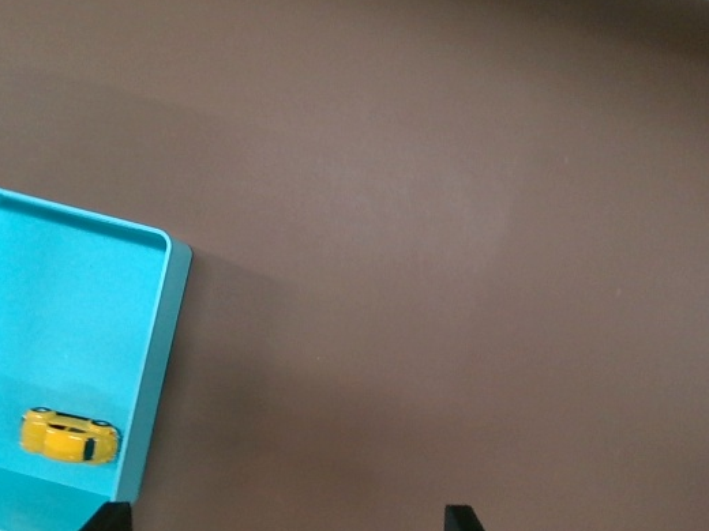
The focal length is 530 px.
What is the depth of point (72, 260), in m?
0.569
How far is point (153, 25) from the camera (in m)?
0.549
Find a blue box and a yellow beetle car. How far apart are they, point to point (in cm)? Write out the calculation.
Blue box: pixel (36, 302), depth ≈ 57.4 cm
Yellow beetle car: pixel (60, 436), depth ≈ 54.8 cm
Difference in the image plane ≈ 14.6 cm
Depth difference = 57.4 − 54.8 = 2.6 cm
Total distance = √(difference in the image plane² + depth difference²) = √(14.6² + 2.6²) = 14.8 cm
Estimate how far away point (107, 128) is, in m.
0.560
